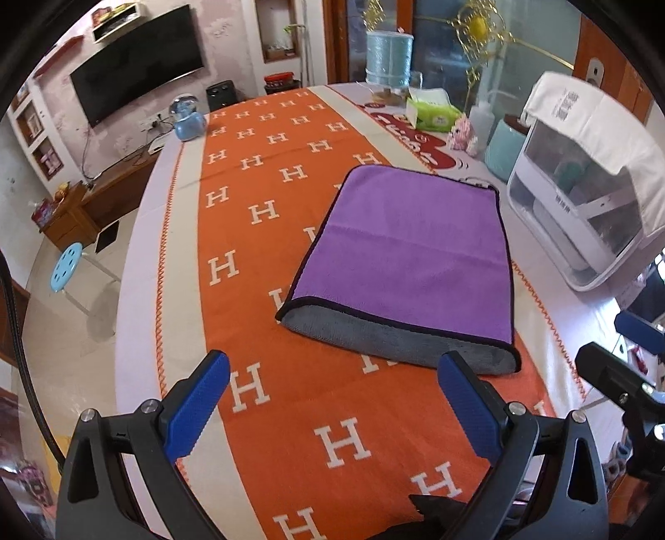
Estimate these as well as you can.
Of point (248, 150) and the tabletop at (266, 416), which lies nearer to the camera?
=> tabletop at (266, 416)
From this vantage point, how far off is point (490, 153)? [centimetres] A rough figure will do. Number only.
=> 43
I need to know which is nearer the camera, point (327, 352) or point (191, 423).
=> point (191, 423)
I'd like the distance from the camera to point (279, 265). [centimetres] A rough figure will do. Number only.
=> 34
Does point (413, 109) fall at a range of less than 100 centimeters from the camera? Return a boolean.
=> true
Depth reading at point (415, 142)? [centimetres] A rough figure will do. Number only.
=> 51
